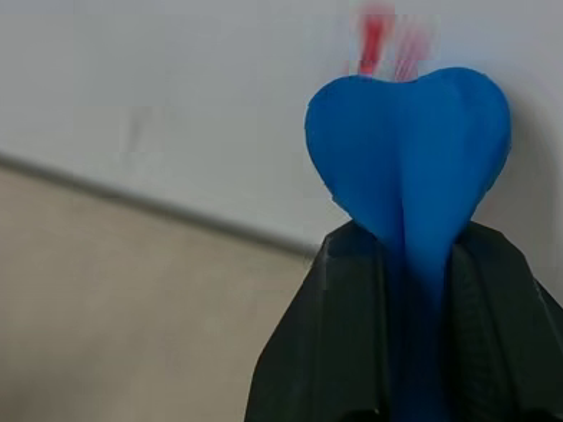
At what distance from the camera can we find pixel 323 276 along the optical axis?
0.244 feet

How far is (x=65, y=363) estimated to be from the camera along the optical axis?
0.567ft

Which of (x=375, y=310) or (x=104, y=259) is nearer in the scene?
(x=375, y=310)

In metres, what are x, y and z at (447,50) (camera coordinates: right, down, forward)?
(0.032, -0.030, 0.104)

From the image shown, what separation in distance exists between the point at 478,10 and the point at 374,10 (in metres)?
0.019

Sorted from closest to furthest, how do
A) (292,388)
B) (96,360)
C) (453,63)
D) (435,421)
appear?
1. (292,388)
2. (435,421)
3. (453,63)
4. (96,360)

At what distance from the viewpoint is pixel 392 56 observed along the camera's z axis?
0.109 m

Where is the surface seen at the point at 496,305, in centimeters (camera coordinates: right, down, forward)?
(2.6, 1.2, 6.8)

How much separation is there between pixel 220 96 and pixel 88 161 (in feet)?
0.199

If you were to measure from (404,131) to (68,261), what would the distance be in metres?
0.126

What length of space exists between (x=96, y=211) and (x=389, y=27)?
0.381ft

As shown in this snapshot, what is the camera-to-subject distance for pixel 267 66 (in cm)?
12.1

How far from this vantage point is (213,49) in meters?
0.123

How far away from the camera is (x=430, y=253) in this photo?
3.27 inches

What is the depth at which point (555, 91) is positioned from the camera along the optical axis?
0.329 feet

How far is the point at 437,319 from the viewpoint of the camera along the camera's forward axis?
8.2cm

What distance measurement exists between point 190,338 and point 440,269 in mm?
103

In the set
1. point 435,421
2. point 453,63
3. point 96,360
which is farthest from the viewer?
point 96,360

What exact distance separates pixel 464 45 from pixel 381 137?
0.027 m

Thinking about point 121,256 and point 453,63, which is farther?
point 121,256

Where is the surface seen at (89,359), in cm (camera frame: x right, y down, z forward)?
(-5.5, 4.2, 17.2)

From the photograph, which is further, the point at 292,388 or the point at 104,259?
the point at 104,259

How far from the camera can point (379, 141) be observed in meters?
0.092
